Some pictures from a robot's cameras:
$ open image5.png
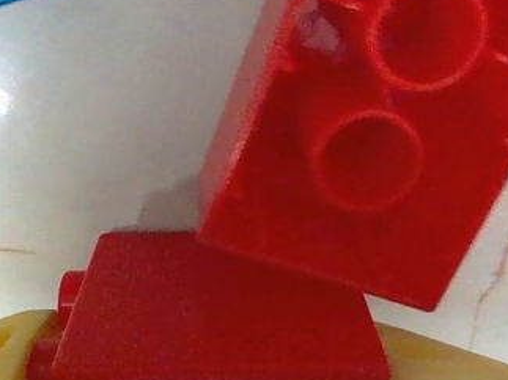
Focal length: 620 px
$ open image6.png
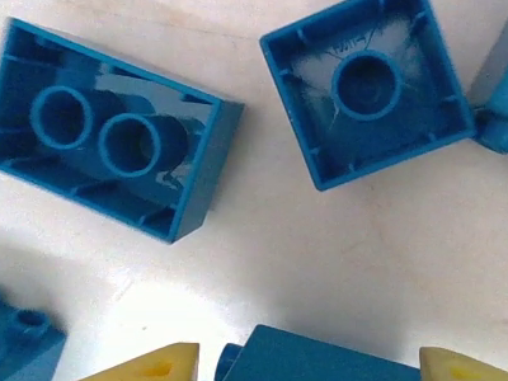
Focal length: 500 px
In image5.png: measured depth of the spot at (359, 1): 7cm
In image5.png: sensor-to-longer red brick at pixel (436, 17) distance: 7cm
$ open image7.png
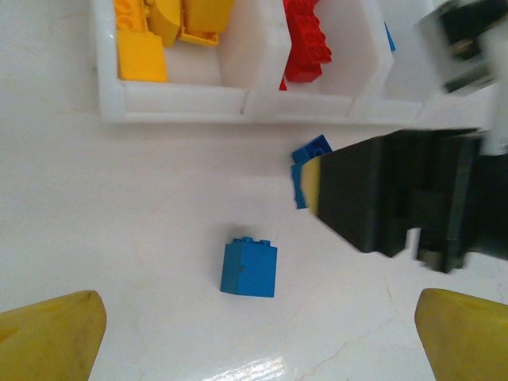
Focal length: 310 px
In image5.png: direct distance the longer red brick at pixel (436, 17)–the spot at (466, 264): 5cm
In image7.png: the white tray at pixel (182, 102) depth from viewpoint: 22cm
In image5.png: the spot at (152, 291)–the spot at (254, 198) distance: 2cm
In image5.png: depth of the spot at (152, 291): 8cm
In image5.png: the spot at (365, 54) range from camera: 7cm
